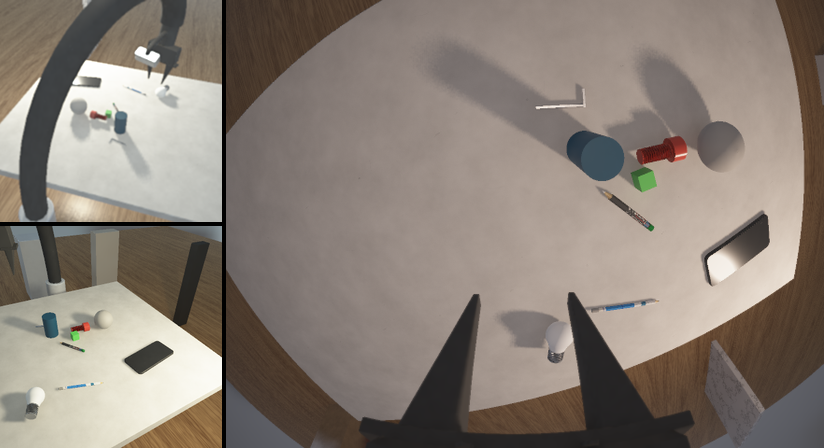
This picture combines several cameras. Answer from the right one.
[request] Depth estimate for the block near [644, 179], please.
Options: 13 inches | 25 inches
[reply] 13 inches
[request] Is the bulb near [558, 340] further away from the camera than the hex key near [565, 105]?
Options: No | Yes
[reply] Yes
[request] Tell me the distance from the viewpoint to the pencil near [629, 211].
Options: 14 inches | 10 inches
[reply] 14 inches
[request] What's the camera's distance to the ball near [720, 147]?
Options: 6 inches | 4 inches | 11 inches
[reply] 11 inches
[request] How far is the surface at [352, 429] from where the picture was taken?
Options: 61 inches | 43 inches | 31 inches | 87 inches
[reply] 61 inches
